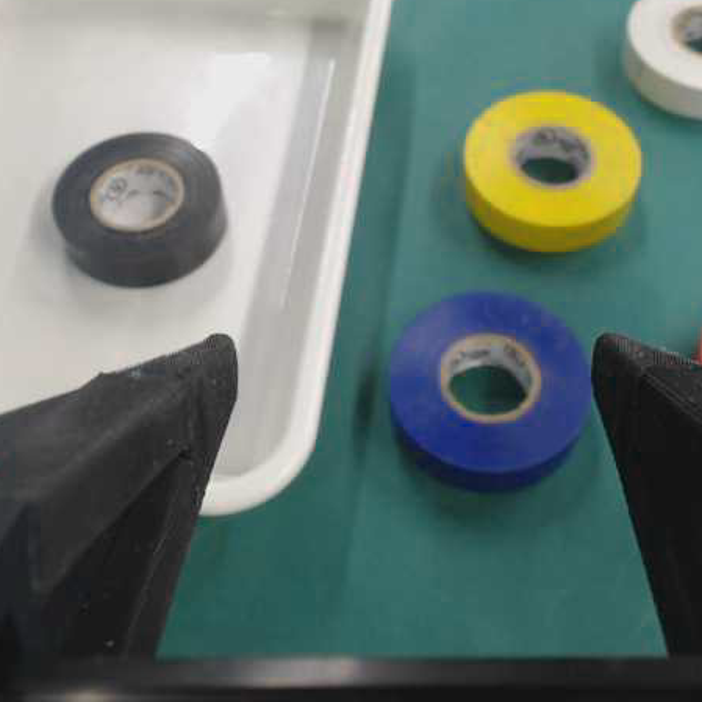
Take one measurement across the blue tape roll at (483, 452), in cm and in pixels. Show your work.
True size ≈ 7.6 cm
Edges: (490, 293), (490, 490)
Size in the image = 490 - 293 = 197 px
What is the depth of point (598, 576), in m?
0.34
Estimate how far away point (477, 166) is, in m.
0.41
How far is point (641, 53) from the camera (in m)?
0.45
